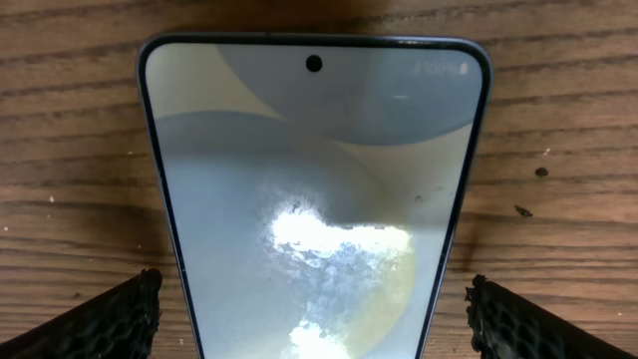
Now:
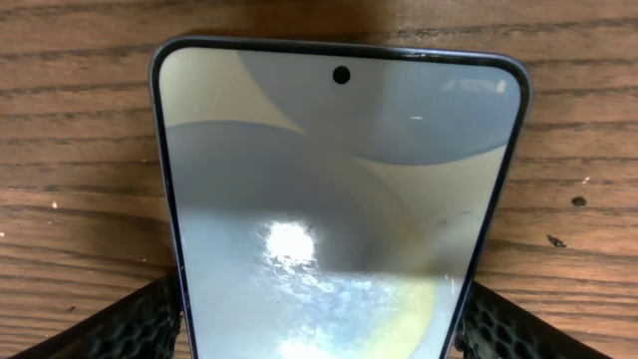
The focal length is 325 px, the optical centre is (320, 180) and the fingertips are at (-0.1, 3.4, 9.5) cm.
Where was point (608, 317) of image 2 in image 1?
[578, 281]
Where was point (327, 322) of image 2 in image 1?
[317, 296]
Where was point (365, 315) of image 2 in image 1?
[351, 288]
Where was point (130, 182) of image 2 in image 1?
[118, 175]
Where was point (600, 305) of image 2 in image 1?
[570, 269]
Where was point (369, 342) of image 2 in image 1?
[357, 313]
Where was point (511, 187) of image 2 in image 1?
[477, 162]
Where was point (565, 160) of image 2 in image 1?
[525, 133]
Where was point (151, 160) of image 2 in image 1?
[136, 152]
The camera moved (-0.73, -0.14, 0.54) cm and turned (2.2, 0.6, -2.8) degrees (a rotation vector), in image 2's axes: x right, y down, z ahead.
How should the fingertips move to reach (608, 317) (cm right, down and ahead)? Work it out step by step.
Match in image 1: (578, 281)
Lens distortion: small
With the camera's turn undone = (578, 281) rotated by (-2.2, -0.6, 2.8) degrees = (570, 307)
Shift in x = 570 - 608 = -38 px
Pixels from centre = 570 - 320 = 250 px
Depth = (focal length * move right - pixels from centre * move ahead) / shift = (325 * (-0.73) - 250 * 0.54) / (-38) = (-237.25 - 135) / (-38) = -372.25 / (-38) = 9.8 cm
Right of the camera = (x - centre x) * depth / focal length = (608 - 320) * 9.8 / 325 = 8.7 cm
Down from the camera = (y - centre y) * depth / focal length = (317 - 180) * 9.8 / 325 = 4.1 cm
From the fingertips = (right, down, depth) - fingertips = (8.7, 4.1, 9.8) - (-0.1, 3.4, 9.5) = (8.8, 0.7, 0.3) cm
Between the fingers? no
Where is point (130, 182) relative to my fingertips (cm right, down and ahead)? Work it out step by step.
Match in image 1: (118, 175)
Lens distortion: small
With the camera's turn undone = (118, 175) rotated by (-2.2, -0.6, 2.8) degrees = (114, 177)
Shift in x = 114 - 130 = -16 px
Pixels from centre = 114 - 320 = -206 px
Depth = (focal length * move right - pixels from centre * move ahead) / shift = (325 * (-0.73) - (-206) * 0.54) / (-16) = (-237.25 - (-111.24)) / (-16) = -126.01 / (-16) = 7.9 cm
Right of the camera = (x - centre x) * depth / focal length = (130 - 320) * 7.9 / 325 = -4.6 cm
Down from the camera = (y - centre y) * depth / focal length = (182 - 180) * 7.9 / 325 = 0.0 cm
From the fingertips = (right, down, depth) - fingertips = (-4.6, 0.0, 7.9) - (-0.1, 3.4, 9.5) = (-4.5, -3.4, -1.6) cm
Between the fingers? no
